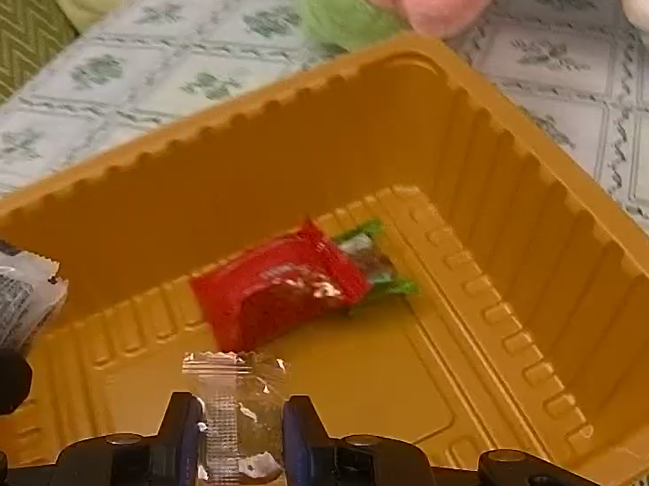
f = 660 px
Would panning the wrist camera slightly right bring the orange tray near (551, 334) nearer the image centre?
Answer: Yes
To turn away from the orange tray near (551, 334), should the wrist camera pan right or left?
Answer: Left
